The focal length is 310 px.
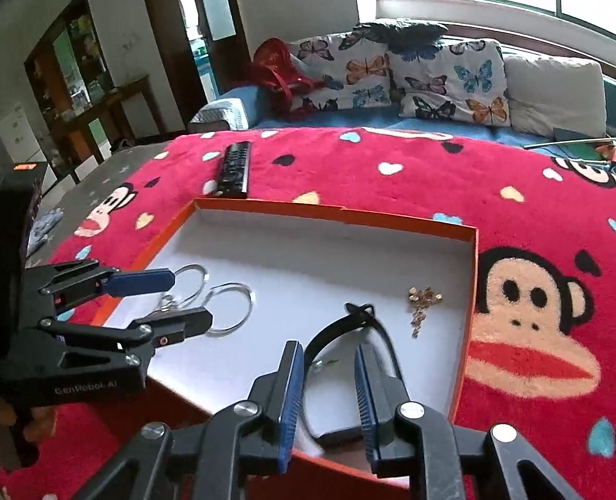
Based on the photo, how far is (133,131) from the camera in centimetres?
267.1

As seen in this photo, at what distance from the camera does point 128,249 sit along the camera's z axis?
1.148ft

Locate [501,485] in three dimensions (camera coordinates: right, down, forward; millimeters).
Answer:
(41, 51, 42)

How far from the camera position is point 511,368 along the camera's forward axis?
0.525ft

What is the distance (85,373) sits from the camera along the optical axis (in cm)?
10.5

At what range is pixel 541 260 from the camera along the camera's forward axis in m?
0.215

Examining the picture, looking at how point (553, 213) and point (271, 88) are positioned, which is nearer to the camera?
point (553, 213)

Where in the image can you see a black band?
(369, 318)

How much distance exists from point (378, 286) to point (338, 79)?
4.998 ft

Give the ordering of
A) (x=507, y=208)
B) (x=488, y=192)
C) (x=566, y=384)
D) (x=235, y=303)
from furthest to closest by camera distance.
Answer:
(x=488, y=192) > (x=507, y=208) > (x=235, y=303) > (x=566, y=384)

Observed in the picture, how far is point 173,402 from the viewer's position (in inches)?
7.51

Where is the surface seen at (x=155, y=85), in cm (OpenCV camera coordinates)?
(-136.6, -147.0, 220.5)

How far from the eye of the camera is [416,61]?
125.3 centimetres

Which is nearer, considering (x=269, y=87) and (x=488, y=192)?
(x=488, y=192)

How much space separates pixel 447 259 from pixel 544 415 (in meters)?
0.143

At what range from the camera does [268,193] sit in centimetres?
35.8

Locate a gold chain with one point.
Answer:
(421, 302)

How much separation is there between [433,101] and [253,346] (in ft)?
4.651

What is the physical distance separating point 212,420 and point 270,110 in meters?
1.637
